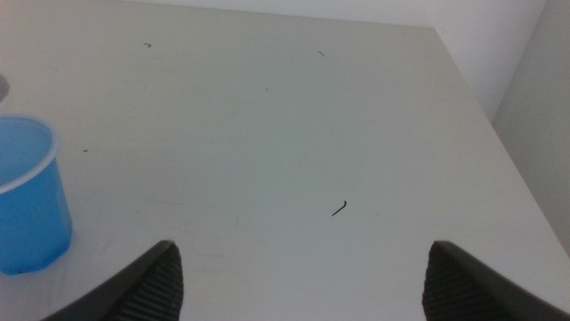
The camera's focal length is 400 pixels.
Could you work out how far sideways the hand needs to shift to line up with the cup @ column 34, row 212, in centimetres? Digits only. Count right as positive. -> -14.6
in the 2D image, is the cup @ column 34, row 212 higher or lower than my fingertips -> higher
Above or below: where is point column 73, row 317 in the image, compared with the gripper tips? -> below
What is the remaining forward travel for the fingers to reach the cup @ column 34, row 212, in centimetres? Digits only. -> 9.9
